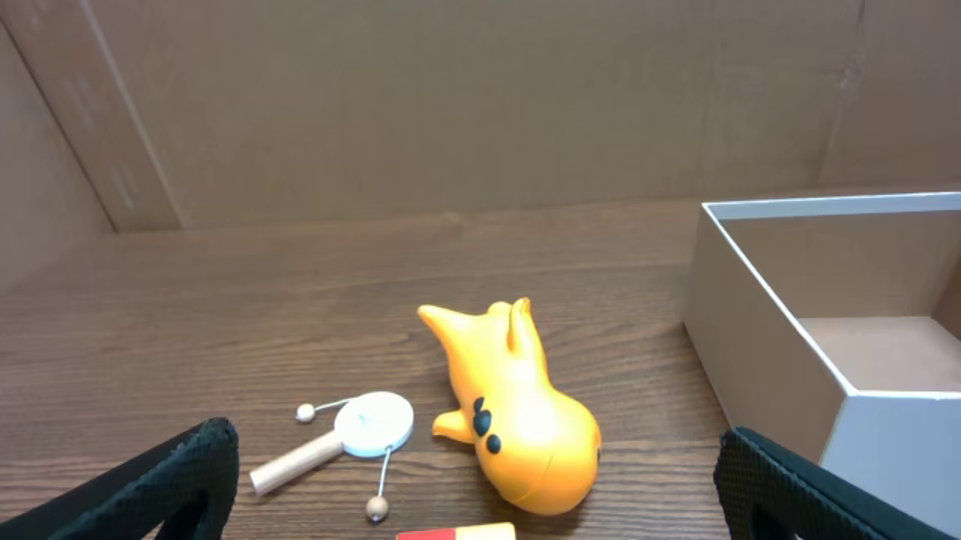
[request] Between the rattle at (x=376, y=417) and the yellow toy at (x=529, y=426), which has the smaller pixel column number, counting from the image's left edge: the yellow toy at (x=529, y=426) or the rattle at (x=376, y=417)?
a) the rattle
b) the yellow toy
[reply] a
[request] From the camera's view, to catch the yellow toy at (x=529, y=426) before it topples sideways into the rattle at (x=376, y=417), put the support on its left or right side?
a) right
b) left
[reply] b
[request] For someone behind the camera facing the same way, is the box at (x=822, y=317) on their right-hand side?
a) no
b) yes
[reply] b
